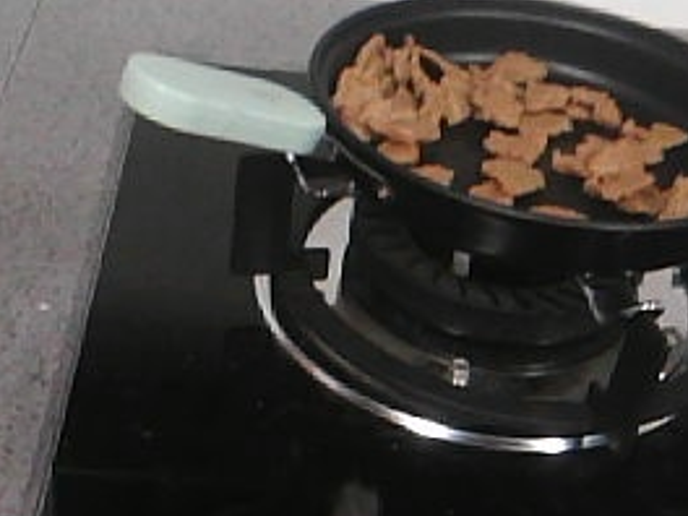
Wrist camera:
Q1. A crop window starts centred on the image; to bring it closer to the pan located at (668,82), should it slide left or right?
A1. right

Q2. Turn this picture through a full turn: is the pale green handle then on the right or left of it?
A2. left

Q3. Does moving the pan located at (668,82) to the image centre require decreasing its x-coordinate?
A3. yes

